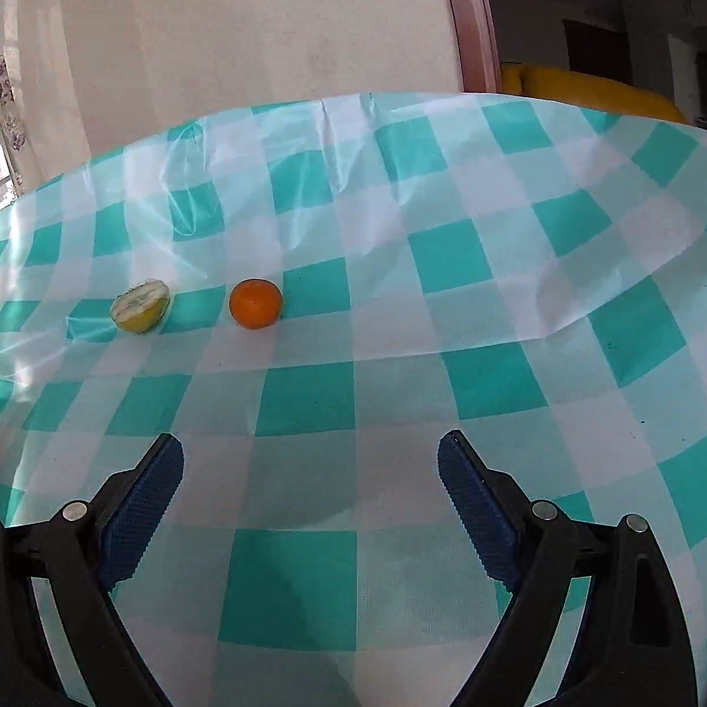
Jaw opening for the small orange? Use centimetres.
4.1 cm.
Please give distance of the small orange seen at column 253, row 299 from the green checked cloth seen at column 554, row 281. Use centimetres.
22.8 cm.
